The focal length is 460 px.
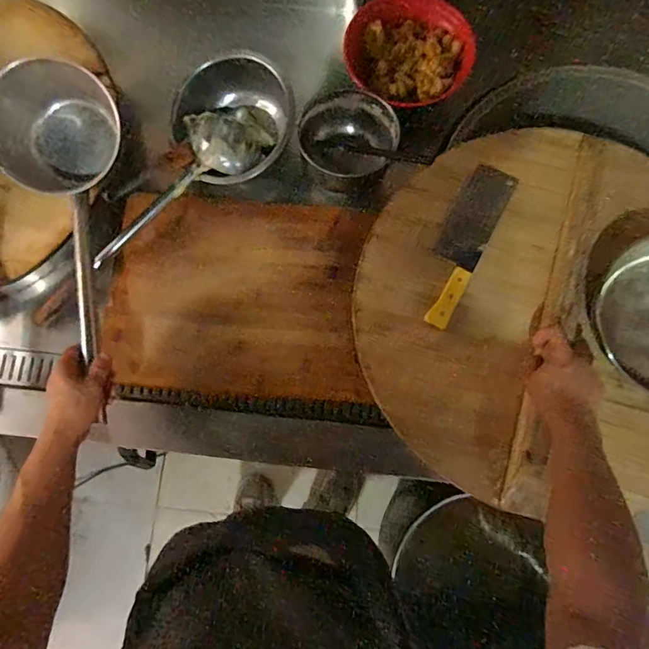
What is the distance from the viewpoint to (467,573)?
91.5 cm

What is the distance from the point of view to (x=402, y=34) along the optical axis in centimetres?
79.2

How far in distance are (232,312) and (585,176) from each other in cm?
58.1

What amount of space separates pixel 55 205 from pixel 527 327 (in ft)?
2.44

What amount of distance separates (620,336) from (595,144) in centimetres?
30.1

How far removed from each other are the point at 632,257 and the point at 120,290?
2.474 ft

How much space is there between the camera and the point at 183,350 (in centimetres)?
74.3

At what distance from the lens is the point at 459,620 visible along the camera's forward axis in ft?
2.94

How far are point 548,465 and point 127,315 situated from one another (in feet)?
2.11

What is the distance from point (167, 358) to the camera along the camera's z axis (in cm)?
74.0

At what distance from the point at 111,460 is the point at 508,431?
124.9 cm

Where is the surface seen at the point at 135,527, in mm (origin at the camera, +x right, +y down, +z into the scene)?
(-584, 629, 1430)

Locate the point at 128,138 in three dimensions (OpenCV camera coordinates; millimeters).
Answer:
(-373, -353, 878)

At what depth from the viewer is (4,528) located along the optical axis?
445 millimetres

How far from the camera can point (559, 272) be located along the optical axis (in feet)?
2.19

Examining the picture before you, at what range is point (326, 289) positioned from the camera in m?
0.74

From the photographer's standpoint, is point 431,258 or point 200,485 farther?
point 200,485

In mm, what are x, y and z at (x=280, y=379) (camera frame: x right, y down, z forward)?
(-70, 86, 732)

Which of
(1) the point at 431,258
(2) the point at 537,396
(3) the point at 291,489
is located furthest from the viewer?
(3) the point at 291,489

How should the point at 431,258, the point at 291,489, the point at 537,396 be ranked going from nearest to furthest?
the point at 537,396, the point at 431,258, the point at 291,489

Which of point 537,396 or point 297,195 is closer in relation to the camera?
point 537,396

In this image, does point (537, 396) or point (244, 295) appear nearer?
point (537, 396)

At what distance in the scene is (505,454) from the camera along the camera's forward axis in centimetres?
63.2
